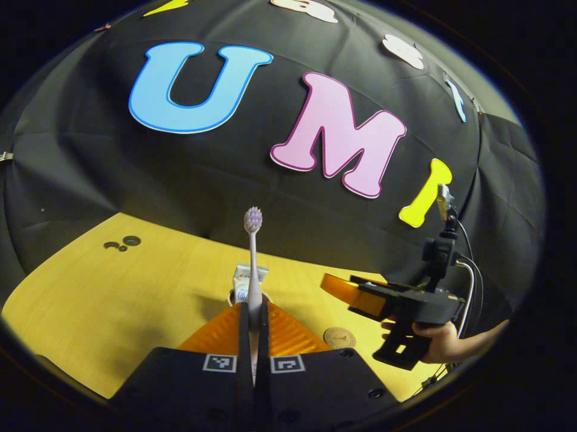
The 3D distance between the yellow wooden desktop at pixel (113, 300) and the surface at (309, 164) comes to five hundred fifty millimetres.
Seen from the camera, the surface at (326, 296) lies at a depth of five hundred five millimetres.
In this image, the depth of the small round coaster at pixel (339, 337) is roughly three hundred fifty-six millimetres.
